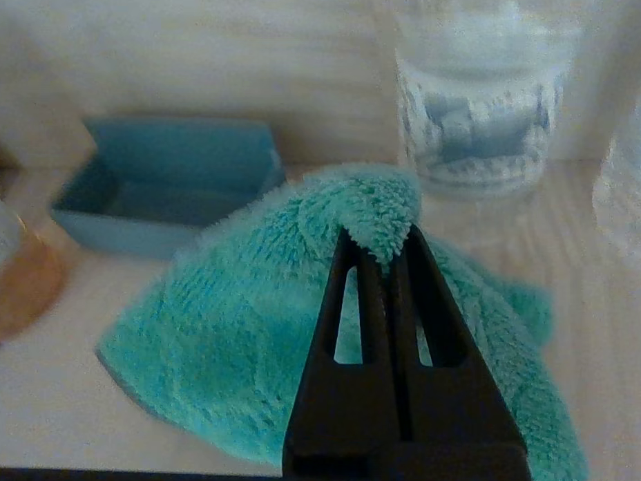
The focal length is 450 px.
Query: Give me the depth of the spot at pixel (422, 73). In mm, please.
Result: About 144 mm.
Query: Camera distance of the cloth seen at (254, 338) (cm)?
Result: About 14.9 cm.
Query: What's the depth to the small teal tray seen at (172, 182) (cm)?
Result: About 25.2 cm.
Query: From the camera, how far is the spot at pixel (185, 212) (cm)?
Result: About 24.8 cm.
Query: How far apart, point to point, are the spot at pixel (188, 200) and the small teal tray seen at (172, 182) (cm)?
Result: About 1.4 cm.
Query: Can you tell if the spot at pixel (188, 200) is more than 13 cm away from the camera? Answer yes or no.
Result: Yes.
